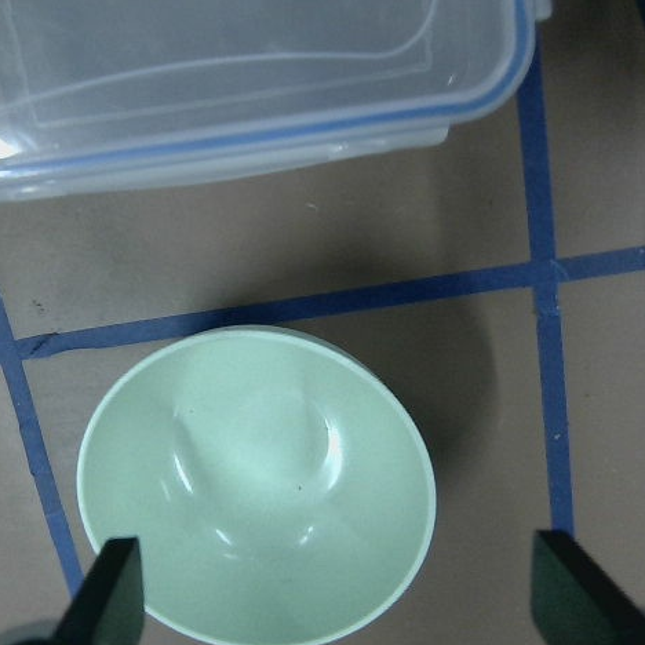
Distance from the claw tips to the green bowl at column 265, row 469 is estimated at 13.7cm.
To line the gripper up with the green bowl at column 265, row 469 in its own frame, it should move 2.2cm to the left and 2.7cm down.
